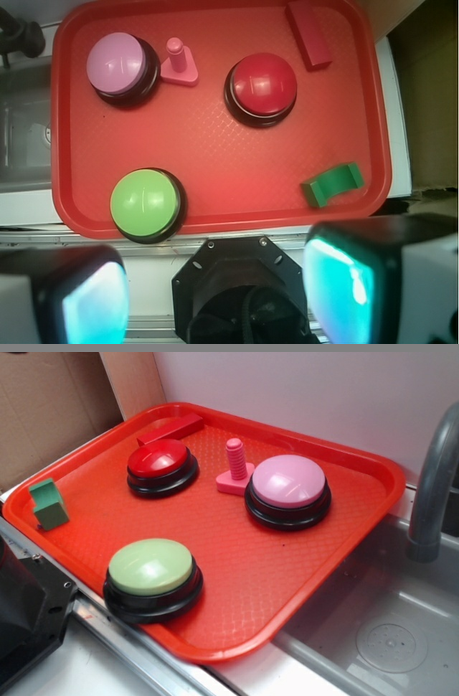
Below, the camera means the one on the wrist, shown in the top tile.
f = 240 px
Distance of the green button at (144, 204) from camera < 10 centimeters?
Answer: no
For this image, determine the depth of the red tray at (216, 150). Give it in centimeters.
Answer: 29.3 centimeters
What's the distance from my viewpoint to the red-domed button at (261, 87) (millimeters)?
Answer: 255 millimeters
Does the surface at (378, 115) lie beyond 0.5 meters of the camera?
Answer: no
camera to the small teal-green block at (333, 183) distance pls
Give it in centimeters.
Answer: 27.0 centimeters
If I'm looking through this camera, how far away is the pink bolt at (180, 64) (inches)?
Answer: 10.8 inches
